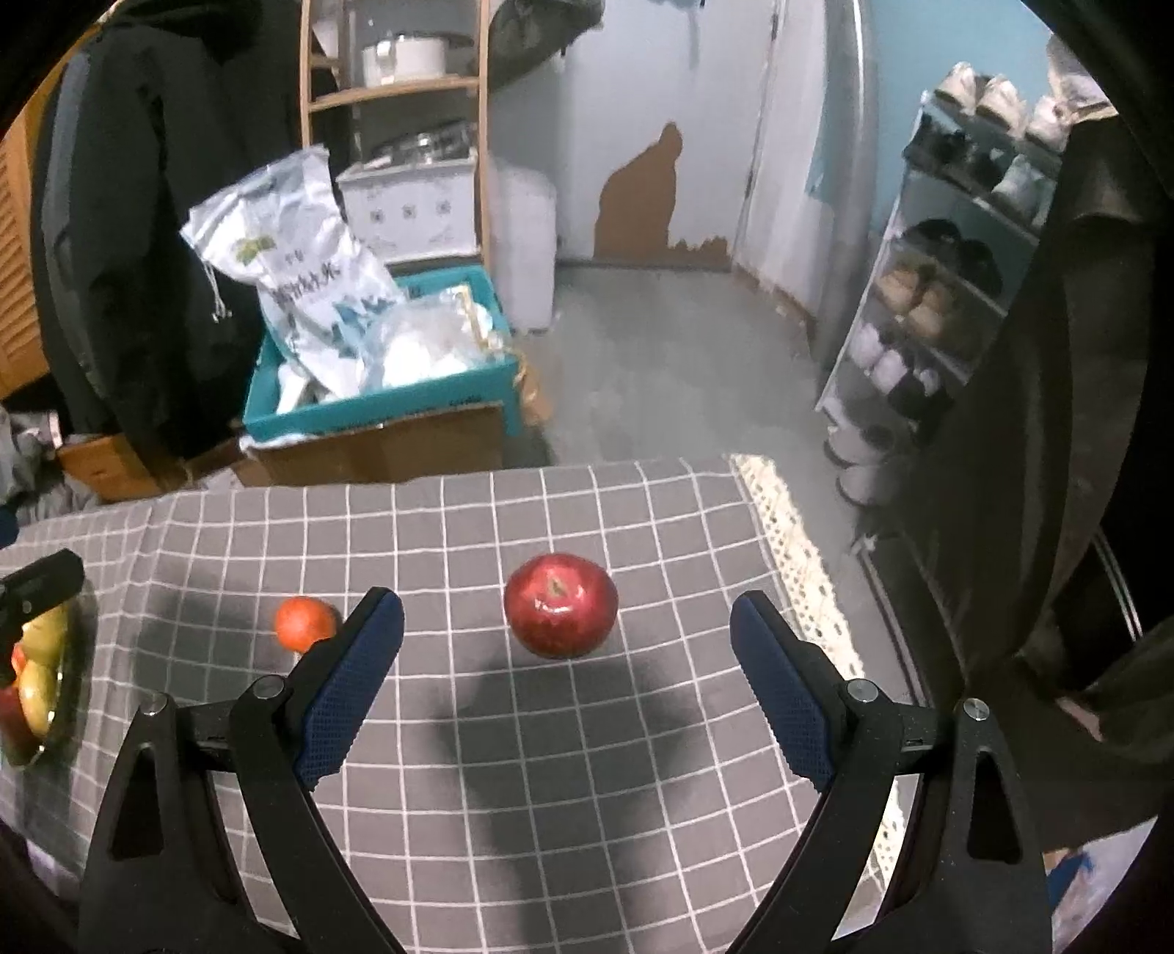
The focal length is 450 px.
**Does the red apple fit in 1 inch of space side to side?
[A] Yes
[B] No**
[B] No

**How far do you reckon the grey checked tablecloth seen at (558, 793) is from the red apple seen at (562, 606)?
[A] 8.3 inches
[B] 4.8 inches**
[B] 4.8 inches

**Camera distance of the small orange fruit?
[A] 10.0 inches
[B] 20.2 inches
[C] 41.0 inches**
[A] 10.0 inches

